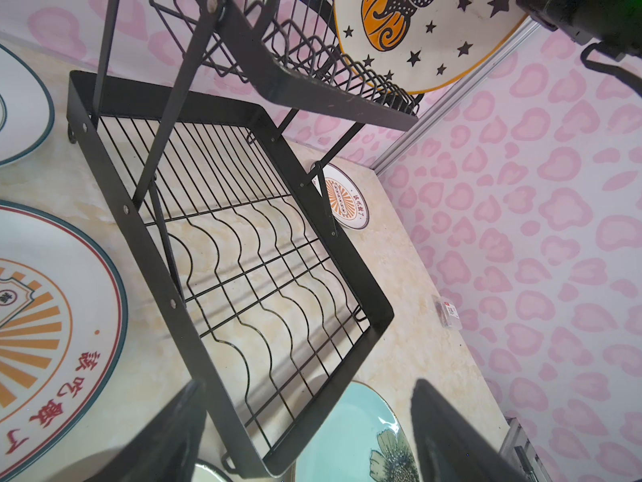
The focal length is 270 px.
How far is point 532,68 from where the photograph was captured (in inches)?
26.25

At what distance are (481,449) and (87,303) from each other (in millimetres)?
292

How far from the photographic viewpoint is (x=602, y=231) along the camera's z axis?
1.932 ft

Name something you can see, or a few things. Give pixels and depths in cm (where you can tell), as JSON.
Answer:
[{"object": "starred yellow-rimmed plate", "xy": [431, 45], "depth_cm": 30.8}, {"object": "black wire dish rack", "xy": [164, 266]}, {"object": "orange sunburst plate", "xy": [15, 333], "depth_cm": 19.2}]

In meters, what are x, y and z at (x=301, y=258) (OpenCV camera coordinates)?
(-0.033, 0.026, 0.423)

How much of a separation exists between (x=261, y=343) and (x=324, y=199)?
229 mm

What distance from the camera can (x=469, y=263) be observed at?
0.752 metres

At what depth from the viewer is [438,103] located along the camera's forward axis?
0.781 meters

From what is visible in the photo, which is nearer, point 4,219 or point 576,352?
point 4,219

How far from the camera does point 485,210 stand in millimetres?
728

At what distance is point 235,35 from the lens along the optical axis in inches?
5.40

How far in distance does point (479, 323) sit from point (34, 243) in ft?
2.831

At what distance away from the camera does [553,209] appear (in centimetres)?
64.0

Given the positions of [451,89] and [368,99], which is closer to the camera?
[368,99]

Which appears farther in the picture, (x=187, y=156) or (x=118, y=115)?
(x=187, y=156)

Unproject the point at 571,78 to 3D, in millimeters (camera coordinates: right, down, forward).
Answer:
(545, -331, 621)

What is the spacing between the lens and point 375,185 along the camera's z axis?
824mm

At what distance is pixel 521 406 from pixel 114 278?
86.5 centimetres
